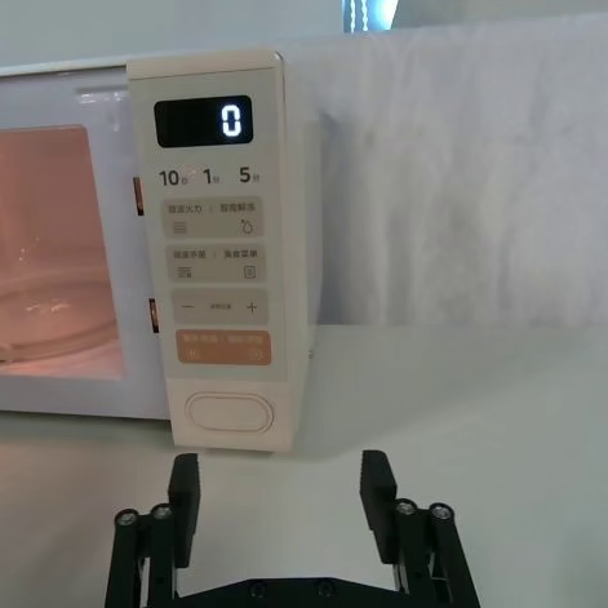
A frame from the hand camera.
[INFO] max dimension of the orange key (millimeters): 58
[INFO] the orange key - width (millimeters): 22
[INFO] viewer distance to the orange key (millimeters): 308
[INFO] est. length of the button (millimeters): 57
[INFO] range to the button (millimeters): 324
